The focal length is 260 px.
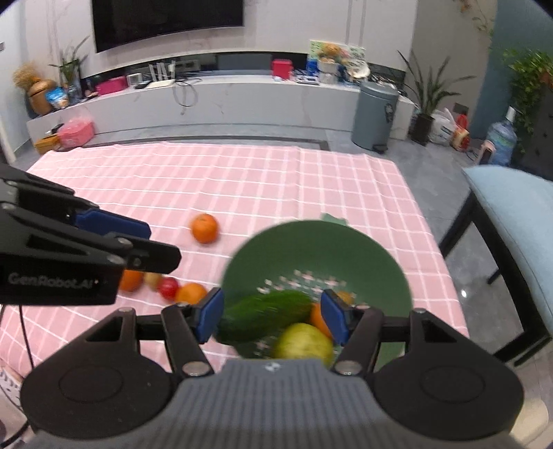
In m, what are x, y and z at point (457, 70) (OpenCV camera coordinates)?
(1.460, -1.290, 1.363)

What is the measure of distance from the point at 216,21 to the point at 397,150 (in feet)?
4.992

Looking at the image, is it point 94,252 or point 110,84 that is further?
point 110,84

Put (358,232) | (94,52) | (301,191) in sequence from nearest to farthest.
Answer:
(358,232) → (301,191) → (94,52)

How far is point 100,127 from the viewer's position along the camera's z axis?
166.5 cm

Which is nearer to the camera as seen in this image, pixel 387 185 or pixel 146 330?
pixel 146 330

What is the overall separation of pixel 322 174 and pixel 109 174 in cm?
49.8

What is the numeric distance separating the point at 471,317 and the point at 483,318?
0.063 meters

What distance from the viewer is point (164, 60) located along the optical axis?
1537mm

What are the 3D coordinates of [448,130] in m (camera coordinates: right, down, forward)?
(1.401, -0.812, 1.610)

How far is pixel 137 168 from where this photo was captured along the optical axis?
1.763 ft

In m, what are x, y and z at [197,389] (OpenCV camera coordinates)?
(-0.017, 0.034, 0.046)

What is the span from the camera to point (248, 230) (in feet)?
1.334

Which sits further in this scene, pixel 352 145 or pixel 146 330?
pixel 352 145

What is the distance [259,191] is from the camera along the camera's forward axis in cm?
47.7

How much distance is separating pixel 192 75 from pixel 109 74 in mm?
831

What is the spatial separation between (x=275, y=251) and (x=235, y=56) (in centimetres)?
184.7

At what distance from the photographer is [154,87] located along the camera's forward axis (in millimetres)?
1488

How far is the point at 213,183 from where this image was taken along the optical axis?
0.493 metres

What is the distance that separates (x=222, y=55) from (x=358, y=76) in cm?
99.6

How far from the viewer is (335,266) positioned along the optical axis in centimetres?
33.1

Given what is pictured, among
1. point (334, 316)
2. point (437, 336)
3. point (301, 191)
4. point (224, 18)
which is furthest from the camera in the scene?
point (224, 18)

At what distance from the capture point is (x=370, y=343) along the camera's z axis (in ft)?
0.224
